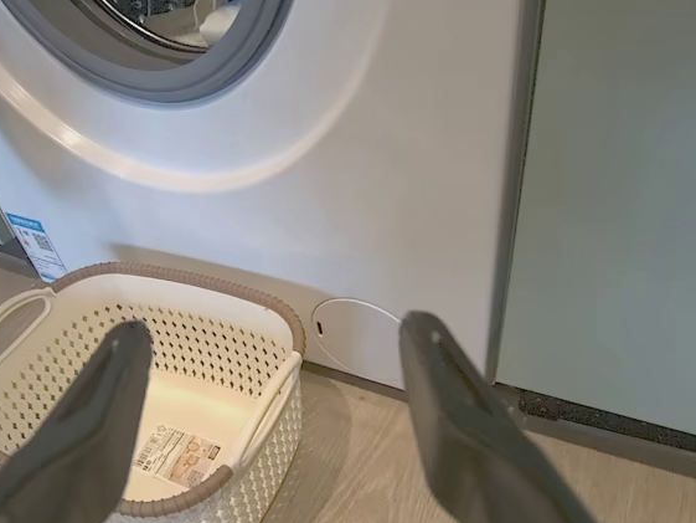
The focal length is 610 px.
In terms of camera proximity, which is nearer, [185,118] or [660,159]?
[660,159]

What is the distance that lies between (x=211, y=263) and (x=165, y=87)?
0.184 metres

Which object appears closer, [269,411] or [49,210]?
[269,411]

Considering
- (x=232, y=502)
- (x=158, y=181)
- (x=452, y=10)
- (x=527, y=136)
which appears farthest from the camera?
(x=158, y=181)

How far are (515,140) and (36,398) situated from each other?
0.508 metres

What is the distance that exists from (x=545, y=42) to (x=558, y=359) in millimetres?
257

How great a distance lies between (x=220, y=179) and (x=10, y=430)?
31.4 centimetres

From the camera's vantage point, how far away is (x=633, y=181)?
379 millimetres

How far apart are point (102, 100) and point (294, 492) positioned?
406mm

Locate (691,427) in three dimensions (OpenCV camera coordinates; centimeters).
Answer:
(26.0, 12.7, 49.2)

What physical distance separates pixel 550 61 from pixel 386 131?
0.372 feet

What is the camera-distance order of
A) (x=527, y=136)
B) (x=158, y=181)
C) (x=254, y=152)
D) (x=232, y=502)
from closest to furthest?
(x=527, y=136) < (x=232, y=502) < (x=254, y=152) < (x=158, y=181)

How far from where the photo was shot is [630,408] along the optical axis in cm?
50.4

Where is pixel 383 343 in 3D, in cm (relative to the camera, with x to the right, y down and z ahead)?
(3.1, 7.7, 57.7)

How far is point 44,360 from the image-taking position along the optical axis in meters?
0.588

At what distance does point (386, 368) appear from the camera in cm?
60.3

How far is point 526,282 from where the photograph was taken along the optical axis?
46.1 cm

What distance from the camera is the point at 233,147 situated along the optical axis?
0.510 meters

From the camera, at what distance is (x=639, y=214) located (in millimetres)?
392

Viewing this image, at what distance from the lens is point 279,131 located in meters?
0.476

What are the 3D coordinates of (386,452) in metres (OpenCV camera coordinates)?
(0.034, 0.183, 0.589)

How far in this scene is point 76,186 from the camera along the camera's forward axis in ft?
2.021

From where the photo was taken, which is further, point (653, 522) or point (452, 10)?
point (653, 522)
